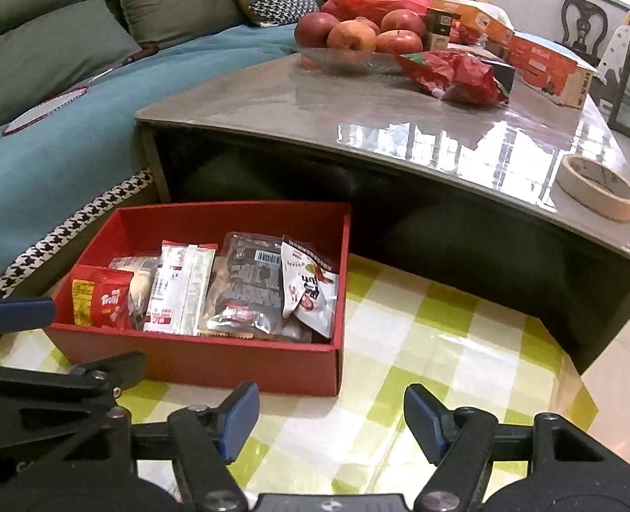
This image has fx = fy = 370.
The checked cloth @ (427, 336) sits 13.1 inches from the camera.
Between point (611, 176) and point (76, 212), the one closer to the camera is point (611, 176).
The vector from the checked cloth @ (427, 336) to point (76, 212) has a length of 17.5 inches.
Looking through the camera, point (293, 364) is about 10.4 inches away.
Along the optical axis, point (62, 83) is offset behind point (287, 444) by 19.1 inches.
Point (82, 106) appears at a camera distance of 21.0 inches.
